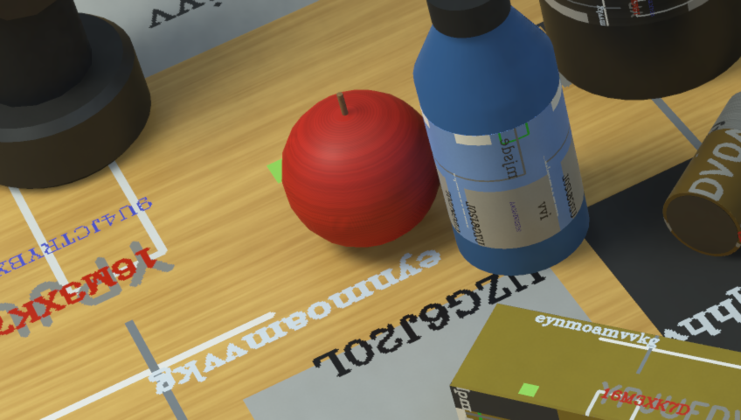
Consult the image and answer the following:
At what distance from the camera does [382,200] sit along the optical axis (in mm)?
990

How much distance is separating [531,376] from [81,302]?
0.726ft

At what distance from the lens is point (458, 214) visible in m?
0.99

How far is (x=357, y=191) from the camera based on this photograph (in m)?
0.99

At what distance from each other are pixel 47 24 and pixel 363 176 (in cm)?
16.6

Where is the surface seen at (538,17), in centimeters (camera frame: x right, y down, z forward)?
(7.3, -8.4, 111.0)

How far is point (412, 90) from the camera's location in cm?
109.2

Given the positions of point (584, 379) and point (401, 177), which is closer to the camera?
point (584, 379)

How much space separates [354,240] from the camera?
3.291 ft

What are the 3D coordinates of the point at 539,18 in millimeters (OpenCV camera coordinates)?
(74, -83, 1109)

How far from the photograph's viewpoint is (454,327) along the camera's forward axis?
98.3cm

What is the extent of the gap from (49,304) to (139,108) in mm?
106

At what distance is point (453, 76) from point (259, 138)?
17.1 centimetres

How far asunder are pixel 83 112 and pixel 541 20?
202 mm

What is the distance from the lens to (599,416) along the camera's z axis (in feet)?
2.90

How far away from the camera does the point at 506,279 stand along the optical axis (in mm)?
996

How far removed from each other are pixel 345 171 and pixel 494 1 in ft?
0.34

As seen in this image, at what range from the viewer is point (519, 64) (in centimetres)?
93.9

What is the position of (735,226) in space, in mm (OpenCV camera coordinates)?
(138, 6, 962)

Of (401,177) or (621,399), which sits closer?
(621,399)
